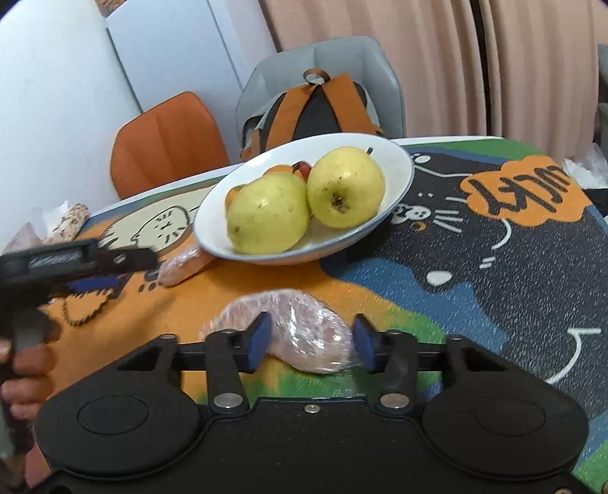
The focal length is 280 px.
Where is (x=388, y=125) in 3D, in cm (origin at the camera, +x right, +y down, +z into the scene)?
(17.5, -28.5, 59.0)

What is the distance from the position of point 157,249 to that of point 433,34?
140.5cm

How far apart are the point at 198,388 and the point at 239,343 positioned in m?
0.085

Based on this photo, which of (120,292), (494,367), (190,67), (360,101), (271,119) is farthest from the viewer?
(190,67)

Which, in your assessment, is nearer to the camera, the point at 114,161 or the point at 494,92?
the point at 114,161

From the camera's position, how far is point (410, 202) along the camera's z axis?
247 mm

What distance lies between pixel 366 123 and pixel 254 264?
45.5cm

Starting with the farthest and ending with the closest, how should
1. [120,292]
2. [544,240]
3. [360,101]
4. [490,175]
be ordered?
[360,101], [120,292], [490,175], [544,240]

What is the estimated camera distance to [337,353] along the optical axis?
0.133m

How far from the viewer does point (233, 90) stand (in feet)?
2.931

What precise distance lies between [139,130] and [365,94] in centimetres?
87.1

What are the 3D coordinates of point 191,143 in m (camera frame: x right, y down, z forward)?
(-0.446, -0.394, 0.925)

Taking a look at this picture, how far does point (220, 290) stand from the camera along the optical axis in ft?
0.754

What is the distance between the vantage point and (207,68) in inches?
32.96

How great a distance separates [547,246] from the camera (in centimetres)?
16.4

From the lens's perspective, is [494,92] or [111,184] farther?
[494,92]

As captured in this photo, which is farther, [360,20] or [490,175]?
[360,20]

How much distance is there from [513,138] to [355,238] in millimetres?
1550

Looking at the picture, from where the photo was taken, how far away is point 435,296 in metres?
0.170

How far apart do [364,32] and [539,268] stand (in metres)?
1.345

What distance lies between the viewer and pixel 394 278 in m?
0.190

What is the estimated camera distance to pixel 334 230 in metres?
0.214

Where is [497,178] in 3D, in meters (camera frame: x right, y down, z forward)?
(0.190, -0.073, 0.239)
